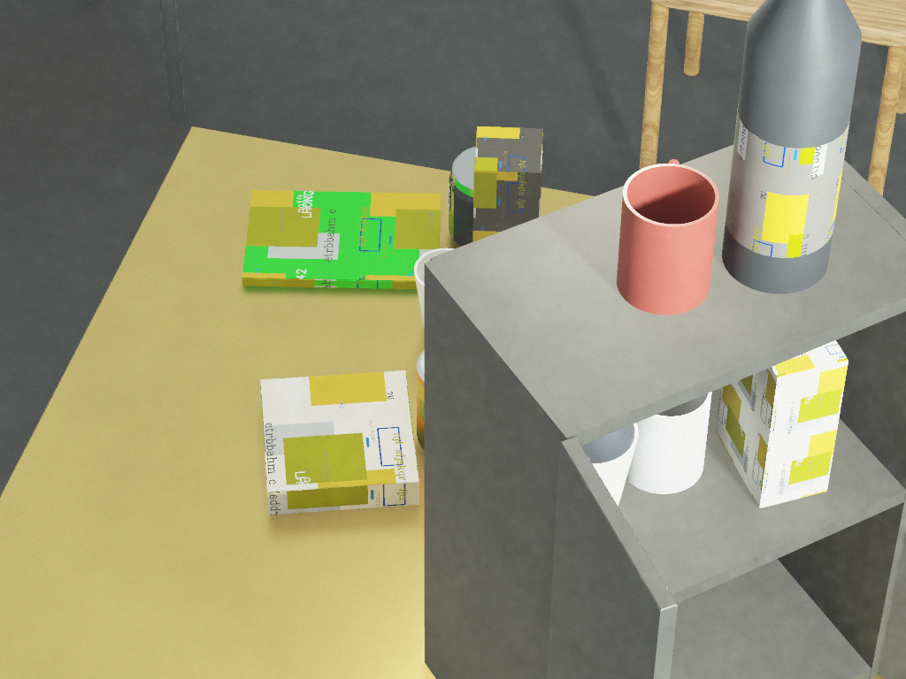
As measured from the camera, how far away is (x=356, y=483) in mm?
2589

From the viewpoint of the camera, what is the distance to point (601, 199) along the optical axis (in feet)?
7.092

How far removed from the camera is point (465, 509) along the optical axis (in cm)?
221.8

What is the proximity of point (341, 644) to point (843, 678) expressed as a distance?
0.485 m

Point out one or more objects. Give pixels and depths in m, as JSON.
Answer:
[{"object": "mug", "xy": [667, 238], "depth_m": 2.002}]

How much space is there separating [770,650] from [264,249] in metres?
0.774

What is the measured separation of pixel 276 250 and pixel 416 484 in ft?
1.336

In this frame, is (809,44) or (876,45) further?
(876,45)

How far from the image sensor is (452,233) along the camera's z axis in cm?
289.4

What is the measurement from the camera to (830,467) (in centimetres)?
224.5

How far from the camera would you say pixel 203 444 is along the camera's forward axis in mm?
2675

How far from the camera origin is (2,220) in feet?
14.149

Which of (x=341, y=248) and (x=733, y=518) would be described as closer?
(x=733, y=518)

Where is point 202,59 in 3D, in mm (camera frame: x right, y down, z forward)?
(-455, -508, 4629)

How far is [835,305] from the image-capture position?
6.793 feet

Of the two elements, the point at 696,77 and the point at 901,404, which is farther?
the point at 696,77

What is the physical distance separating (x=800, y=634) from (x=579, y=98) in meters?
2.202

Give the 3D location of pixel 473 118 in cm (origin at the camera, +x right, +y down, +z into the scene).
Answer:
(3.7, -39.1, 451.5)
